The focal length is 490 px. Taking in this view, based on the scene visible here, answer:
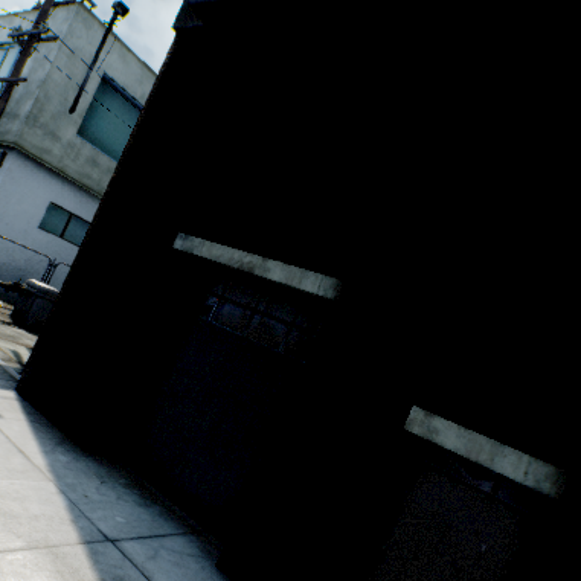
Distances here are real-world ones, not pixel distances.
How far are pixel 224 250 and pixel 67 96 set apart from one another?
44.9 ft

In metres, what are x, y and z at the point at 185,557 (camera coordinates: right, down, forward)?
(-1.09, 2.76, 4.73)

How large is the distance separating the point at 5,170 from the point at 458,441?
1667 cm

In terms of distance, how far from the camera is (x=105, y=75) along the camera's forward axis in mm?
17702

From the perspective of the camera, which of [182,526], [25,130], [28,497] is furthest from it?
[25,130]

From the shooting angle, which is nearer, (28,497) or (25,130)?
(28,497)

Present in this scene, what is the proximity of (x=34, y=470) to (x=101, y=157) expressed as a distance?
1508 centimetres

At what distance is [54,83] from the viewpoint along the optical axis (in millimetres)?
16249

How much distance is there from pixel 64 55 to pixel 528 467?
17928 millimetres

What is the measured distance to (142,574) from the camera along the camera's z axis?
4098mm

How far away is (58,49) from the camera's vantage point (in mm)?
16148

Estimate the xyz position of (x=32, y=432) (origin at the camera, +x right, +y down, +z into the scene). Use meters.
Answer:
(-3.48, 1.93, 6.27)

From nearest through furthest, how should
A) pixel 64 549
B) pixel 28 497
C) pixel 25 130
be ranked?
pixel 64 549, pixel 28 497, pixel 25 130

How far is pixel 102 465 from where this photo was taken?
20.3ft

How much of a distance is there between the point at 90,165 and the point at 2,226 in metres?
3.75

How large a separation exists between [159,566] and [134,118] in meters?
17.8

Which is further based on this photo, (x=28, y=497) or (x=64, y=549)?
(x=28, y=497)

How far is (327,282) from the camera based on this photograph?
5272 mm

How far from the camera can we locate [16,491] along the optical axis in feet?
14.9

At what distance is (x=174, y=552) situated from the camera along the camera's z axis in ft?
15.5

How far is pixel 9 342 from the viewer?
11.1 m

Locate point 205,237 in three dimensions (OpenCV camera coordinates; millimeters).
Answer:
(-1148, -674, 6547)
